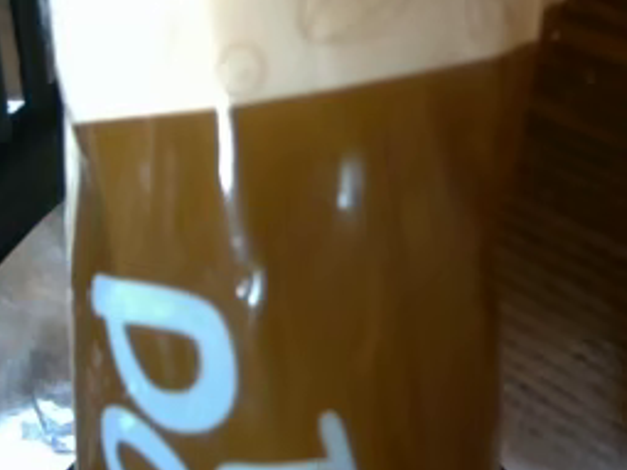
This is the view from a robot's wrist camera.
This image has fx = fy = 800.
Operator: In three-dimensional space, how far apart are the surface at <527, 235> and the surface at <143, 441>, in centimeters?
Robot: Roughly 6.1 centimeters in a straight line.
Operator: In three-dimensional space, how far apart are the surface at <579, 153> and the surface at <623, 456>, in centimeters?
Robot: Roughly 4.2 centimeters in a straight line.
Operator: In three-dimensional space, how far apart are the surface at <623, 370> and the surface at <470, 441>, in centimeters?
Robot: Roughly 4.6 centimeters in a straight line.
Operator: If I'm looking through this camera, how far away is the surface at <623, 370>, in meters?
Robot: It's 0.104 meters away.
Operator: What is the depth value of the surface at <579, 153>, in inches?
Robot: About 3.8 inches.
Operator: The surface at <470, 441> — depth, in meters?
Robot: About 0.067 meters.
